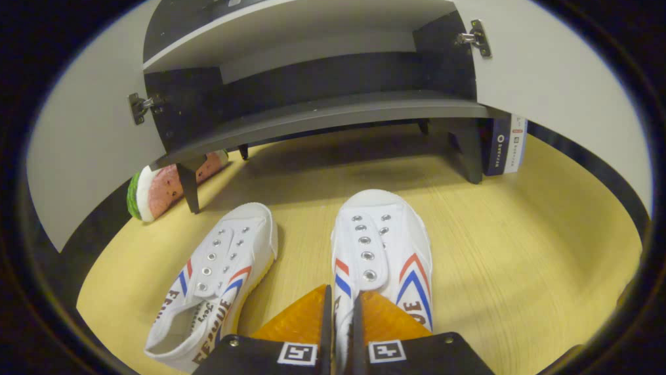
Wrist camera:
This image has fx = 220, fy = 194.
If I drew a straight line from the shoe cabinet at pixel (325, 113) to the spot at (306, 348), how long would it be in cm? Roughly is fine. approx 24 cm
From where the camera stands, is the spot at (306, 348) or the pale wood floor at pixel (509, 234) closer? Going with the spot at (306, 348).
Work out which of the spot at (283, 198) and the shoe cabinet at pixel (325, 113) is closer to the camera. I'd say the shoe cabinet at pixel (325, 113).
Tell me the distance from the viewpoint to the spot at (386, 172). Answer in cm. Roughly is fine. Depth: 34 cm.
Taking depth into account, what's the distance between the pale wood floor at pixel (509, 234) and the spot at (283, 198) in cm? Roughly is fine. The distance is about 32 cm.
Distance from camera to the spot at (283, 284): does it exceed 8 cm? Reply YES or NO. YES
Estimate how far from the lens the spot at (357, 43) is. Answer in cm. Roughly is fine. Close to 36 cm.
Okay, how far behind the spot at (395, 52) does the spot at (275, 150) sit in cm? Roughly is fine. I'd say 18 cm.
